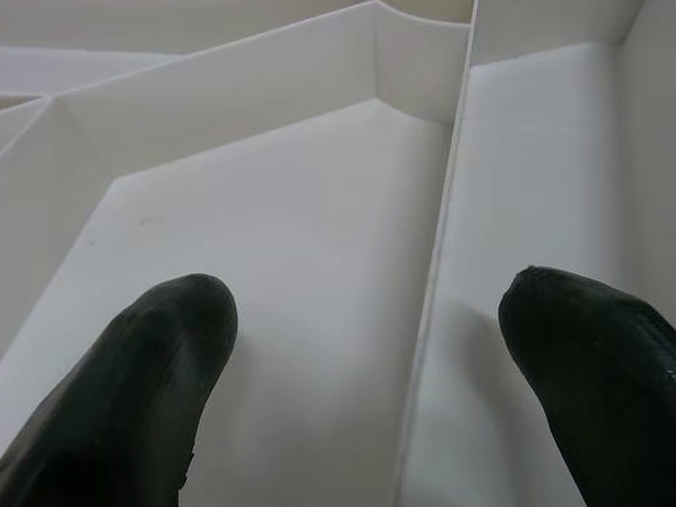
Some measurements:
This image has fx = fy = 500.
What depth does the camera see the point at (648, 26) at?
(A) 4.2 inches
(B) 2.8 inches
(C) 1.9 inches
(D) 6.2 inches
D
Between the point at (599, 177) and the point at (192, 379), what's closest to the camera?
(A) the point at (192, 379)
(B) the point at (599, 177)
A
From the camera, how far is the point at (552, 362)?
(A) 3.3 inches
(B) 5.5 inches
A
Give me the range from the camera to the point at (370, 212).
(A) 3.0 inches
(B) 13.5 inches
(C) 6.4 inches
C
please estimate depth for the point at (341, 140)
(A) 12.0 inches
(B) 7.2 inches
B
